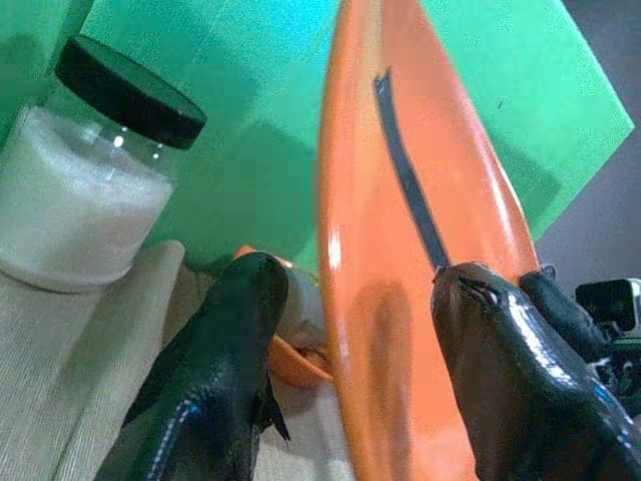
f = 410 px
<question>Give me the depth of the spot at pixel x=282, y=275. Answer in inches. No need to be exact.</question>
<answer>Approximately 4 inches</answer>
<question>Give me the depth of the spot at pixel x=34, y=187. Answer in inches. No need to be exact.</question>
<answer>Approximately 10 inches</answer>
<question>Give me the depth of the spot at pixel x=90, y=339. Answer in inches. No need to be exact.</question>
<answer>Approximately 11 inches</answer>
<question>Give me the depth of the spot at pixel x=114, y=148. Answer in inches. No need to be exact.</question>
<answer>Approximately 10 inches</answer>
